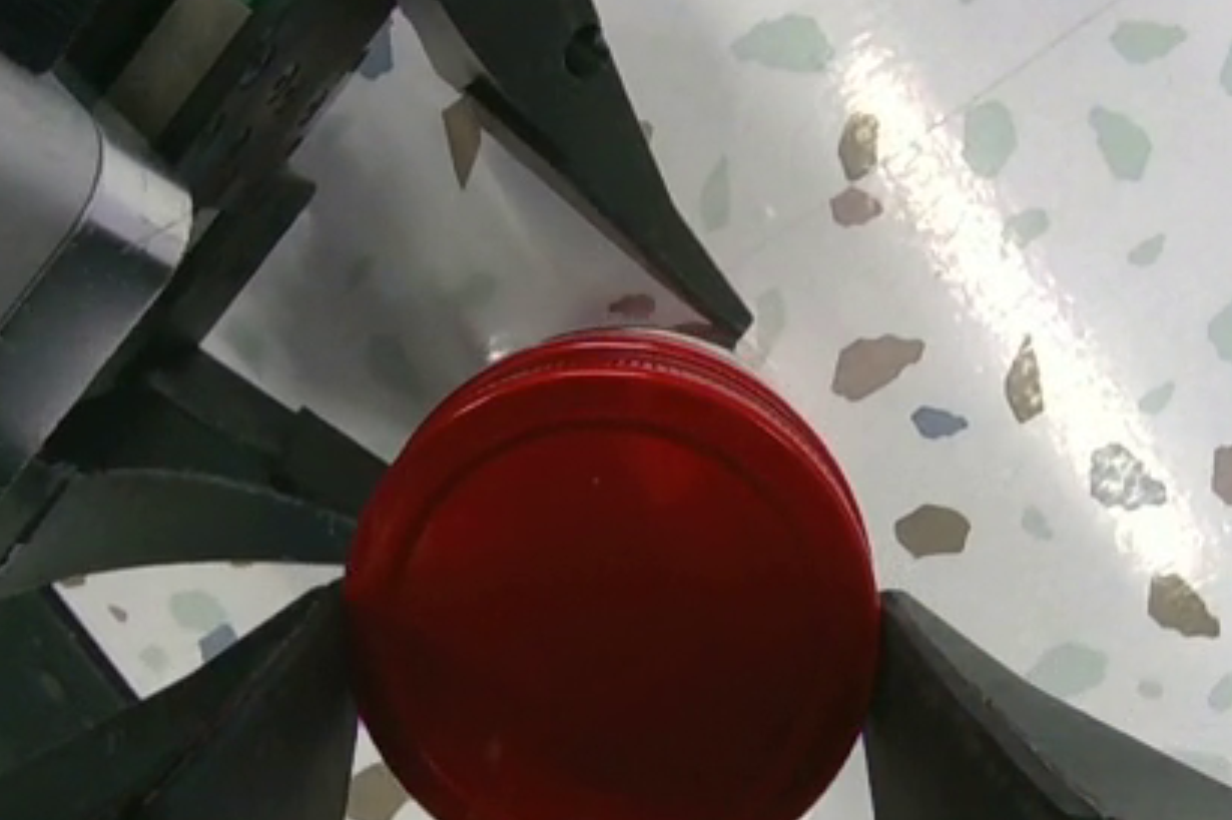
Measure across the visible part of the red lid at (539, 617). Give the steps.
Physical size: about 6.0 cm
Endpoints: (351, 638), (871, 582)
Size in the image = sqrt((871 - 351)^2 + (638 - 582)^2) = 523 px
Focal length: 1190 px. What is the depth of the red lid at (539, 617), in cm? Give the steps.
Depth = focal length * physical size / size in the image = 1190 * 6.0 / 523 = 13.7 cm
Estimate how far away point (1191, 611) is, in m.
0.26
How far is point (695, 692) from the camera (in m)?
0.13
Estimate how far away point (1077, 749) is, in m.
0.09
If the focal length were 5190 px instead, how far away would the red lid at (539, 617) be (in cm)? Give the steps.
Depth = focal length * physical size / size in the image = 5190 * 6.0 / 523 = 59.5 cm
